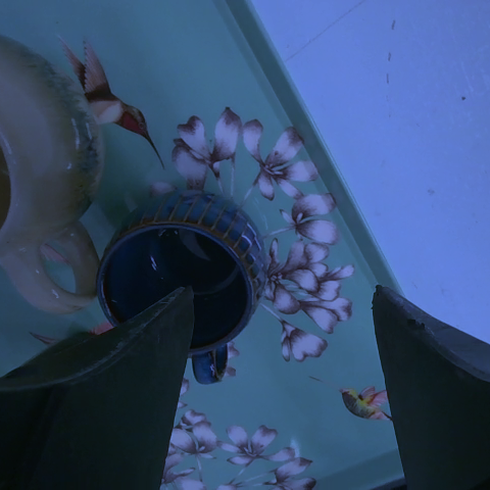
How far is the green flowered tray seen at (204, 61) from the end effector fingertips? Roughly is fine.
Looks like 6 inches.

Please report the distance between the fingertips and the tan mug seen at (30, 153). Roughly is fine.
4 inches, roughly.

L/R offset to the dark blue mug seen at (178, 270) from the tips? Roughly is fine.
From here, 3 inches left.

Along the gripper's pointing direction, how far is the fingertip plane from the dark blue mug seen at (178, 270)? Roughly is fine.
3 inches more.

